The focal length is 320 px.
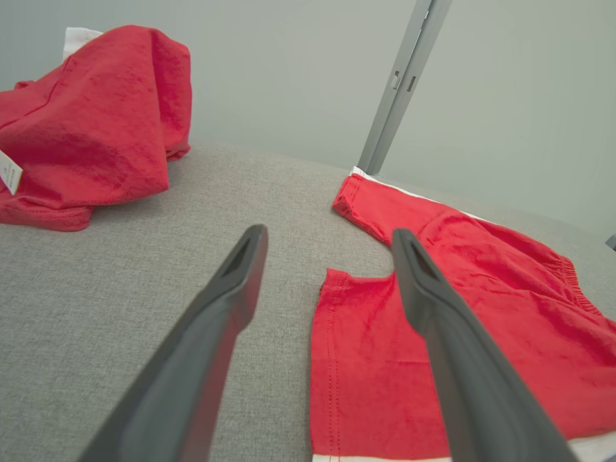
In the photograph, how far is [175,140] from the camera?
0.919ft

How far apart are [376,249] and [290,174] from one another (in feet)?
0.50

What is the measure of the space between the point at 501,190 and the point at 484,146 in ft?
0.52

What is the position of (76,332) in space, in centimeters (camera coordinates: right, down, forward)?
(-13.3, 5.8, 18.1)

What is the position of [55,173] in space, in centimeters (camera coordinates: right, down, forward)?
(-18.5, -4.2, 22.7)

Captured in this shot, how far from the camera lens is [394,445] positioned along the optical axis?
0.571ft

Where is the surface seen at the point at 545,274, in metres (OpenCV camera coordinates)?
(0.240, 0.044, 0.302)

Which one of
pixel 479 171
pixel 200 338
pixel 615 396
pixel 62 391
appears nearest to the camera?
pixel 200 338

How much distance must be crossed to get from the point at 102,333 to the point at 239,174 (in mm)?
219

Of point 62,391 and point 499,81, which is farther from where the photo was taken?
point 499,81

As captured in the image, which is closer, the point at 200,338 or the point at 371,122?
the point at 200,338

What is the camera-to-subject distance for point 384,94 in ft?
2.19

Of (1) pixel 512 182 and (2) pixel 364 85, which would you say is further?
(1) pixel 512 182

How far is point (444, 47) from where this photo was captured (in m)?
0.62

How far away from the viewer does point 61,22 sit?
499 mm

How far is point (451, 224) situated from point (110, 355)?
346mm

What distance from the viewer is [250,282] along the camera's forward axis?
0.09 m

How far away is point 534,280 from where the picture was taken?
0.29 metres

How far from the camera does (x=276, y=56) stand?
0.57 m

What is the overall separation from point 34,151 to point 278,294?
0.20 metres

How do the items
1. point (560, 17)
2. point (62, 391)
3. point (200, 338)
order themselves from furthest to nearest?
point (560, 17), point (62, 391), point (200, 338)

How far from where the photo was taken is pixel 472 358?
67 millimetres

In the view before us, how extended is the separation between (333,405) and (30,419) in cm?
15.1
